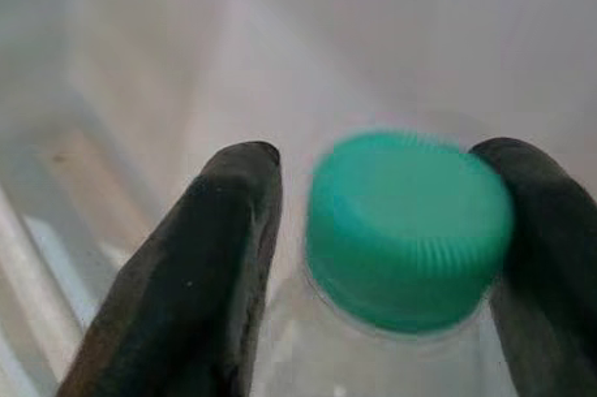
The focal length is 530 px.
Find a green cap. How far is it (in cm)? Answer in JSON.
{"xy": [406, 228], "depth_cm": 7.3}
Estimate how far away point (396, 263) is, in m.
0.071
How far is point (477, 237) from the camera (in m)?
0.073
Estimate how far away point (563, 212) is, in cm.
7.3
